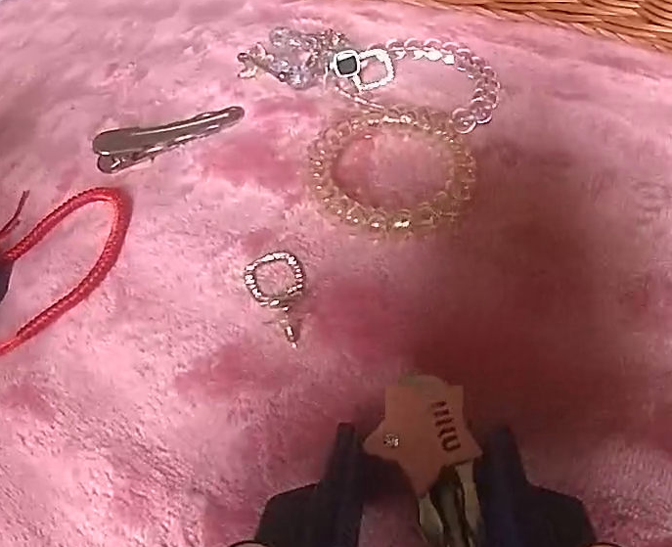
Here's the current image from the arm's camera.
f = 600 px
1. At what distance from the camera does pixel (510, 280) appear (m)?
~0.146m
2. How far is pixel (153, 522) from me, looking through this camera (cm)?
~12.4cm
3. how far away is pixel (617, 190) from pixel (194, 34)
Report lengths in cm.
~20.3cm
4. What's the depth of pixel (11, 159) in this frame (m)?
~0.235m
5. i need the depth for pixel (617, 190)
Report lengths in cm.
~15.8cm
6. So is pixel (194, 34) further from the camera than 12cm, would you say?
Yes
